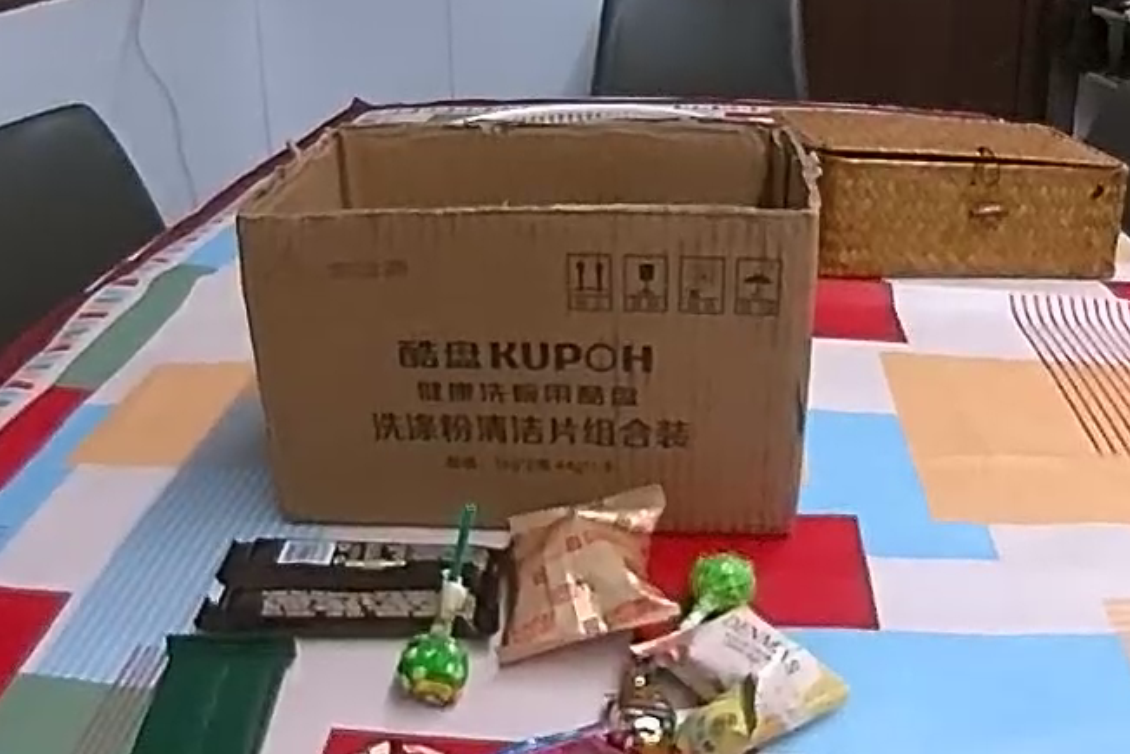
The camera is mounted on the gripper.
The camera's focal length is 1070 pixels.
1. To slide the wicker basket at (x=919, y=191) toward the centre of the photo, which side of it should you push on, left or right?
right
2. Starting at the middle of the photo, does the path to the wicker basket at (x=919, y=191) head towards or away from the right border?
towards
